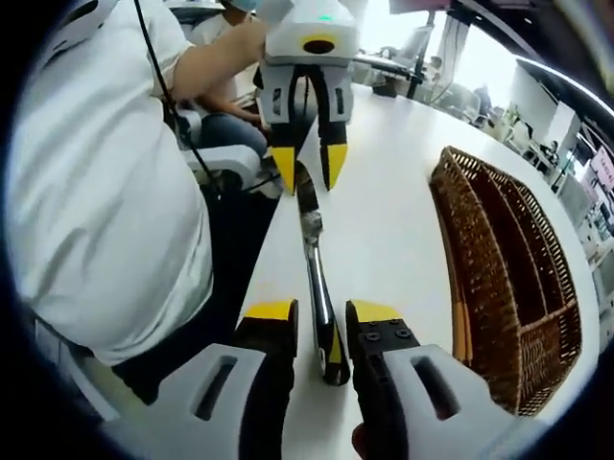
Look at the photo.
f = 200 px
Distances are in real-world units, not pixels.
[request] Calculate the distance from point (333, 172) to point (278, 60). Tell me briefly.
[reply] Looks like 118 millimetres.
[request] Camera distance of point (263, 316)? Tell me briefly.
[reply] Approximately 87 millimetres.
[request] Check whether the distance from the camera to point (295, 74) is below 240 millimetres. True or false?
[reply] true
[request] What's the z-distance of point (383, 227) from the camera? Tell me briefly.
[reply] 186 millimetres.
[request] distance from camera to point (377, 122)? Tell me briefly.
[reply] 366 millimetres from the camera.
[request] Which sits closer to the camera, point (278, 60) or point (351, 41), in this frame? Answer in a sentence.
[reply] Point (351, 41) is closest.
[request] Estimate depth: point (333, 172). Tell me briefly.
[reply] Approximately 192 millimetres.
